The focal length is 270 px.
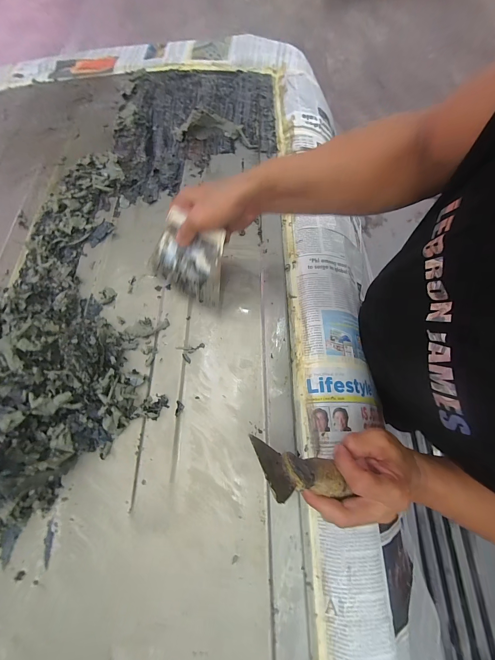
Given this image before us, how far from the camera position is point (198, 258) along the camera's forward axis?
379 millimetres

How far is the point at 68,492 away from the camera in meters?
0.33

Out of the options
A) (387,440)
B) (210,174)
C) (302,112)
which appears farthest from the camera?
(302,112)

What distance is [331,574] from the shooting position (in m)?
0.29

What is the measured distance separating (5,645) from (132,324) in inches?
14.31

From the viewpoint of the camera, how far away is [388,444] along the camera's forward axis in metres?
0.27

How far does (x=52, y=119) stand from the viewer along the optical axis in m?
0.63

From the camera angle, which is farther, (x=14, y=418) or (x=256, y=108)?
(x=256, y=108)

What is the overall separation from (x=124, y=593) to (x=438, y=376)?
396mm

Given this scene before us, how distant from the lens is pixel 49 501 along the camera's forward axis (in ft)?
1.07

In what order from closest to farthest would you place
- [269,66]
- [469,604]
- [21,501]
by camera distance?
[21,501], [269,66], [469,604]

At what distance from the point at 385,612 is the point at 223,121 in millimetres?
782

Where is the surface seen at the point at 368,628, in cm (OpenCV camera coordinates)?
(12.3, 30.2, 27.6)

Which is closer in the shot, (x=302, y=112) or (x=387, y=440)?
(x=387, y=440)

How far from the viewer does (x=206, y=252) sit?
37.1cm

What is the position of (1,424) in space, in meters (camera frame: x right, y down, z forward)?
(-0.263, 0.102, 0.293)

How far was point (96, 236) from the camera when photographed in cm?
46.2

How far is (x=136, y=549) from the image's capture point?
0.31 metres

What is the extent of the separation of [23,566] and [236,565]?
239 millimetres

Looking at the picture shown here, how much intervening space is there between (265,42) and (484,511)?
1061mm

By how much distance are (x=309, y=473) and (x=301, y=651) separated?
7.93 inches

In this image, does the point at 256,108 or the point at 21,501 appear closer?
the point at 21,501

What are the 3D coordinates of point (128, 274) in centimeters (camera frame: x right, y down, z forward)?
(-19.4, -9.2, 44.1)
